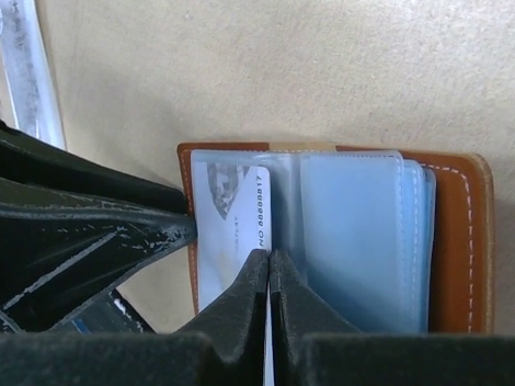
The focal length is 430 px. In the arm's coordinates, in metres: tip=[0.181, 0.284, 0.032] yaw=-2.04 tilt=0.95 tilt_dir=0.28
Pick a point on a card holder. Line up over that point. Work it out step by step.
Card holder: at (460, 304)
Spot straight below the gripper: (307, 243)
Error right in the image ≈ 0.068 m
Error up in the image ≈ 0.008 m, after correcting for the viewing angle (in raw pixels, the point is below the landing spot)
Image right, in the arm's axes = (cos(yaw), sin(yaw)) = (cos(-2.04), sin(-2.04)) = (-0.452, -0.892)
Image up, in the arm's axes = (-sin(yaw), cos(yaw)) = (0.892, -0.452)
Move = error right · image right + error up · image up = 0.068 · (-0.452, -0.892) + 0.008 · (0.892, -0.452) = (-0.024, -0.064) m
Target = tip + move = (0.181, 0.284) + (-0.024, -0.064) = (0.157, 0.220) m
Length of the move = √((-0.024)² + (-0.064)²) = 0.068 m
Lined up to begin with (within 0.02 m)? 0.068 ≥ 0.02, so no
